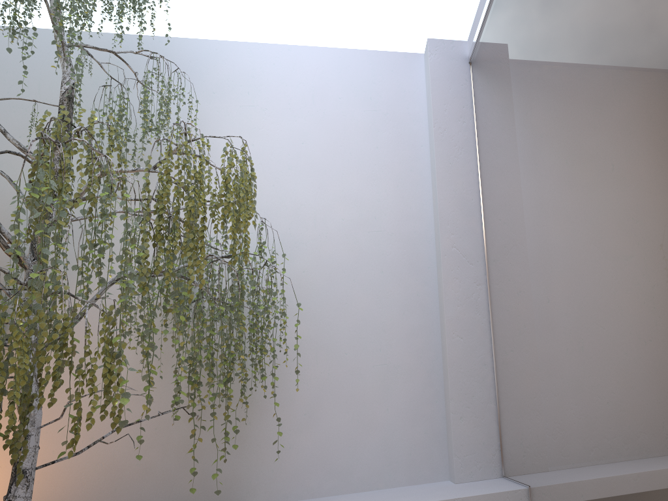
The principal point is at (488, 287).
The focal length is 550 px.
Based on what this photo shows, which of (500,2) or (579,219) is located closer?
(579,219)

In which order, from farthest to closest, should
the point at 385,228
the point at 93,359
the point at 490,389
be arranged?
the point at 385,228
the point at 490,389
the point at 93,359

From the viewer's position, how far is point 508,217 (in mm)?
3044

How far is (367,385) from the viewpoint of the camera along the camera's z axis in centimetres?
339

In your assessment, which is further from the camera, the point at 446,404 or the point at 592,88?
the point at 446,404

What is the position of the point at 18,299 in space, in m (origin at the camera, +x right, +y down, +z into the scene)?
(-1.42, 0.03, 1.65)

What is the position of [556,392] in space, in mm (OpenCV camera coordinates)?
(308, 459, 2402)

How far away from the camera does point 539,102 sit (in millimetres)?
2521

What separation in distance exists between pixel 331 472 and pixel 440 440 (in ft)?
2.20

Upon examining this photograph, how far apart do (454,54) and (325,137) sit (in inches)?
41.8

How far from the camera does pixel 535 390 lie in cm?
267

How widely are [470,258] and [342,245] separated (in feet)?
2.73

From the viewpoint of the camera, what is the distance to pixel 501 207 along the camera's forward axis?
316 centimetres

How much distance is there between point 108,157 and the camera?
206 centimetres

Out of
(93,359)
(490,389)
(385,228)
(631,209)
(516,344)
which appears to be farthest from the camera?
(385,228)

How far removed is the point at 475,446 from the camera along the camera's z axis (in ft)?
10.8

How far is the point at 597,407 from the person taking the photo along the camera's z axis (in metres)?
2.02

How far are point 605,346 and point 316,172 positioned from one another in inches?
97.8

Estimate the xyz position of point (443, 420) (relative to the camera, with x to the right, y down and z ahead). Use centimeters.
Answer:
(-27, 84, 345)

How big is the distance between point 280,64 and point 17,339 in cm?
269

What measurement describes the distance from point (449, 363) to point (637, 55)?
2147mm

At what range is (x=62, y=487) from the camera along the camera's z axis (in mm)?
2905

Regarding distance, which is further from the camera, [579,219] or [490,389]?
[490,389]
